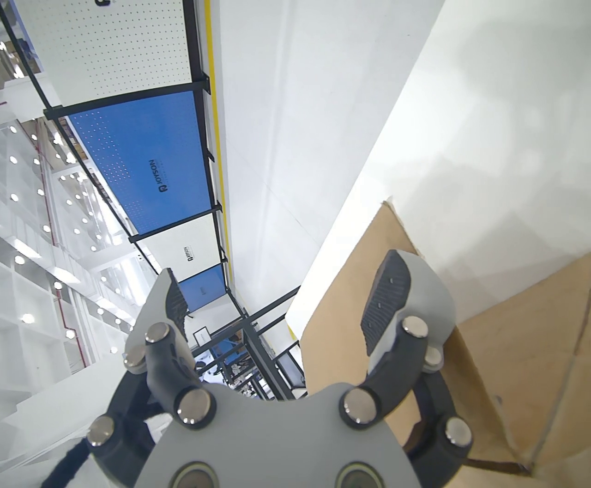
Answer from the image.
Which is nearer to the camera, would you say: the spot at pixel (385, 355) or the spot at pixel (321, 269)? Answer: the spot at pixel (385, 355)
Where along the depth axis is the spot at pixel (167, 331), counting from the camera? No need to be exact. Answer: 8 cm
Find the distance between the spot at pixel (385, 355) and the spot at pixel (321, 269). No need to be exact. Answer: 37 cm
farther from camera: the spot at pixel (171, 333) or the spot at pixel (444, 63)? Answer: the spot at pixel (444, 63)
